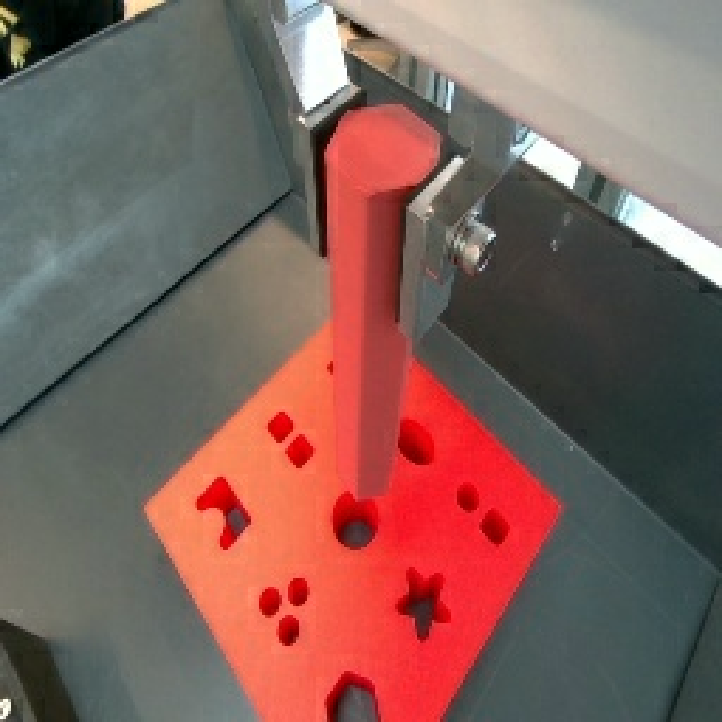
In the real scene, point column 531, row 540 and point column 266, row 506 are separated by 7.9 inches, point to point.
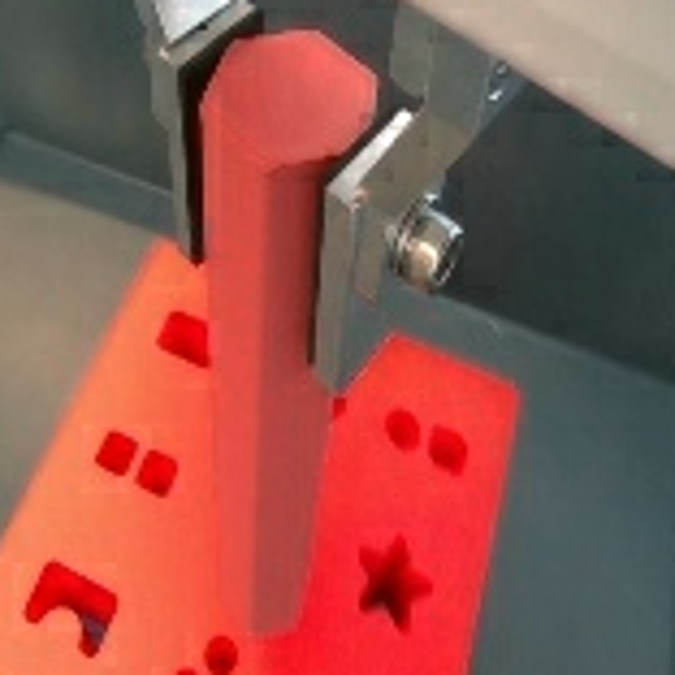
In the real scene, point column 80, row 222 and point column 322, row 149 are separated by 16.5 inches, point to point.
